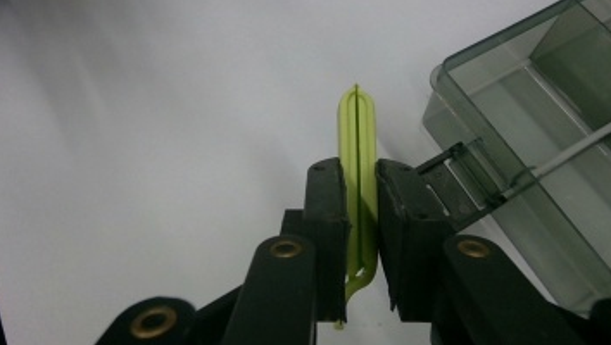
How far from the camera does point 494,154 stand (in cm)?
11.9

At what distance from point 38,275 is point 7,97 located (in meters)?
0.092

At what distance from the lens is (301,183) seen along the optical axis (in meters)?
0.161

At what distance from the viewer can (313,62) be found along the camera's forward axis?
0.183 meters

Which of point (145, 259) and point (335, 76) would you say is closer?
point (145, 259)

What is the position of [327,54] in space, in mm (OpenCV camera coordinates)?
(11, -58, 184)

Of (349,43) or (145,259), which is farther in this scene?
(349,43)

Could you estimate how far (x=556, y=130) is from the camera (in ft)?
0.525

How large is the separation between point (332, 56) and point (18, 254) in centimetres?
16.1

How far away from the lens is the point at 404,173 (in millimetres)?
88

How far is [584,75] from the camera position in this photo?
148mm

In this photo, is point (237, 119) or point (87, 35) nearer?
point (237, 119)

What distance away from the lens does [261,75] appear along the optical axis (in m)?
0.182

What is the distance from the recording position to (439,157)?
0.434 ft

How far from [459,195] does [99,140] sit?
157mm

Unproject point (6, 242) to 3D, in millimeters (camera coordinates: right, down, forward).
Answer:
(-124, 29, 163)

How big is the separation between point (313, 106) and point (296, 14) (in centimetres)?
5.5

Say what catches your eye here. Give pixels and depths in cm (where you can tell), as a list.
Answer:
- box (584, 135)
- thin yellow-green strip (358, 161): 8.8 cm
